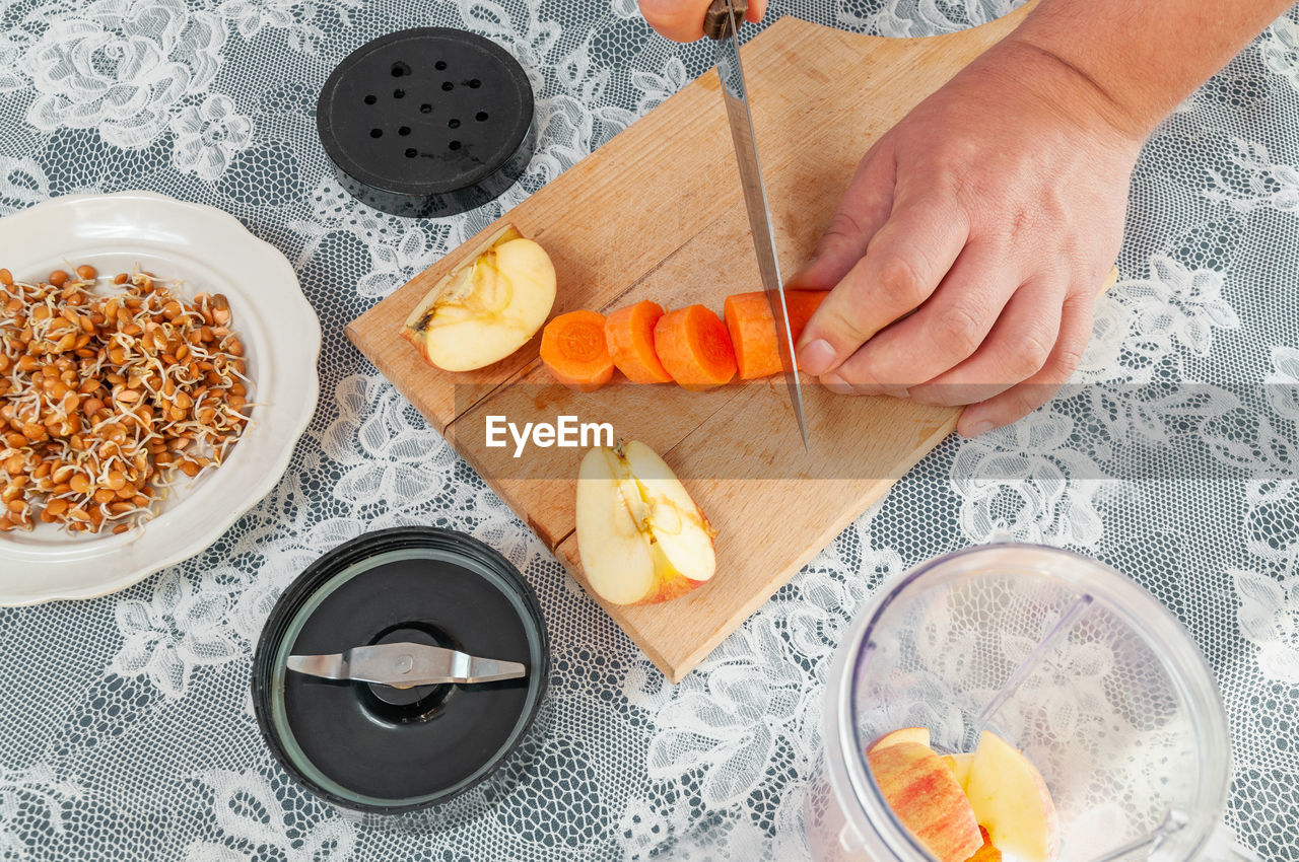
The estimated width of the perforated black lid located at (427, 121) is 7.5 centimetres.
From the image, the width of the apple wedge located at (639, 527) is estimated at 4.2 centimetres.
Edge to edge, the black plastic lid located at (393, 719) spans 9.7 centimetres.
